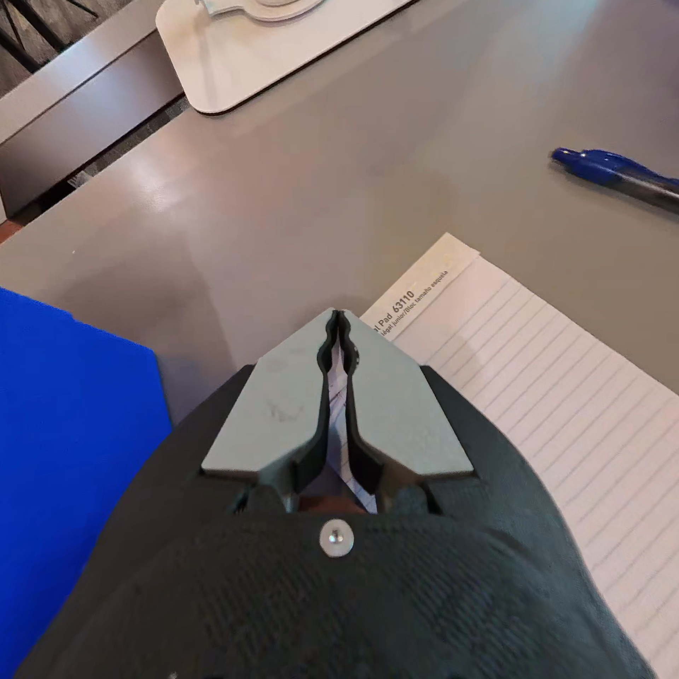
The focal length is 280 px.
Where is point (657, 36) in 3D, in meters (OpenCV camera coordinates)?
(0.178, -0.170, 0.160)

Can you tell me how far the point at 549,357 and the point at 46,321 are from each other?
0.704 feet

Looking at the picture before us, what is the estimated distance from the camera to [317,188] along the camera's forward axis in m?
0.182

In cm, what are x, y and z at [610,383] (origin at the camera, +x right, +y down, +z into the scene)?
(11.8, 1.9, 12.4)

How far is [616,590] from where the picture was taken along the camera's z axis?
0.353 ft

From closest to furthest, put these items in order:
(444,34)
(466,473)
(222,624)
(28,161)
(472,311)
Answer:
(222,624) → (466,473) → (472,311) → (444,34) → (28,161)

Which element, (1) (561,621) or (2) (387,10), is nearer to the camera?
(1) (561,621)

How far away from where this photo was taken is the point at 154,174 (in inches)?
8.44

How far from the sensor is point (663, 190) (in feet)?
0.438

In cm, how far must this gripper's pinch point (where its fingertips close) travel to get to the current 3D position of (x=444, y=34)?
20.6

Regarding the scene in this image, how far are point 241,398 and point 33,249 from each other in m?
0.265

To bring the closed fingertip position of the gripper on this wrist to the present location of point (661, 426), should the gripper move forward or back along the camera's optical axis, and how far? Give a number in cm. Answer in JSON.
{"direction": "back", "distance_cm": 3.5}

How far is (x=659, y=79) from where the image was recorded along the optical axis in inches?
6.04

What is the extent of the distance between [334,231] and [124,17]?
0.336 metres

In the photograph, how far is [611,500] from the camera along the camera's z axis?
11.5 cm

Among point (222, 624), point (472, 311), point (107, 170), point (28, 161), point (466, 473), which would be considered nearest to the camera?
point (222, 624)

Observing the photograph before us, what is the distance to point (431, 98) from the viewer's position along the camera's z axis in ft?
0.593

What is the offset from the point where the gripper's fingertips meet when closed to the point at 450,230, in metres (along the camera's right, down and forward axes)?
(0.061, -0.045, 0.004)

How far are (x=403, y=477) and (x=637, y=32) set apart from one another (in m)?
0.277

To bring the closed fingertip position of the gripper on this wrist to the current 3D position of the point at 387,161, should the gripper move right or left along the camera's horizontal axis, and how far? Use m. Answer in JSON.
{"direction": "right", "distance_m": 0.030}

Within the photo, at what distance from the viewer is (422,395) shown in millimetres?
84

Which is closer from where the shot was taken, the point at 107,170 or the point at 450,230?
the point at 450,230

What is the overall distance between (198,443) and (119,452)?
0.079 metres

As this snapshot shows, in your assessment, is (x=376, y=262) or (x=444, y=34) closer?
(x=376, y=262)

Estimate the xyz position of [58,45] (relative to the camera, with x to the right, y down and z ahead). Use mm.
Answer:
(-1460, -1530, 1482)

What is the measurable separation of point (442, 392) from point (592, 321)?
0.101m

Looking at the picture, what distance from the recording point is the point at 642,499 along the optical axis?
0.113 meters
